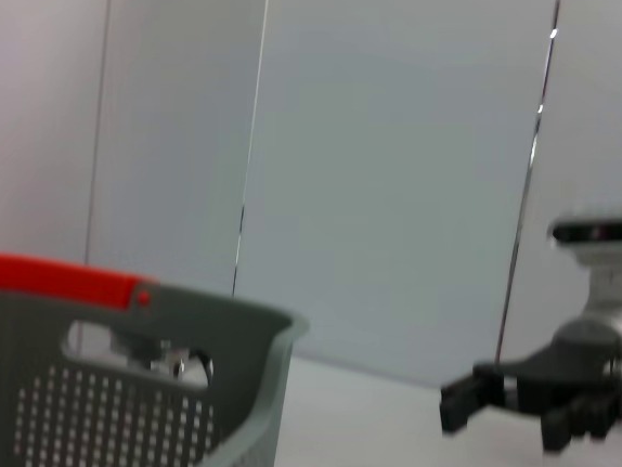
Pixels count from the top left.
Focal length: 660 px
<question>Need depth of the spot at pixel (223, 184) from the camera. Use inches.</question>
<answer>around 35.6 inches</answer>
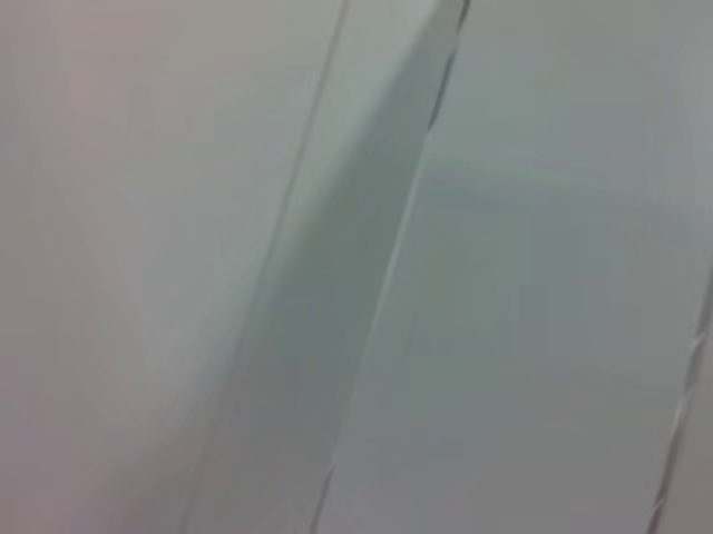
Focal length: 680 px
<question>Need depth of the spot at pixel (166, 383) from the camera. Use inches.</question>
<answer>around 19.3 inches</answer>
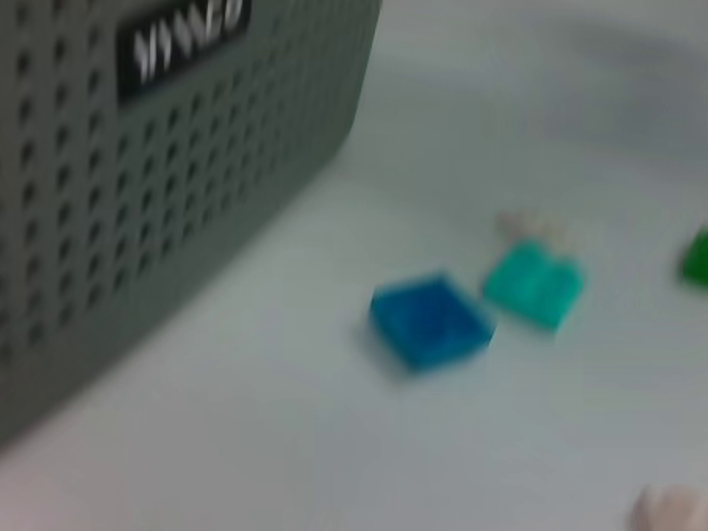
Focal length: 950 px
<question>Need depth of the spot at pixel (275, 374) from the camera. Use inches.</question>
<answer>around 12.1 inches</answer>
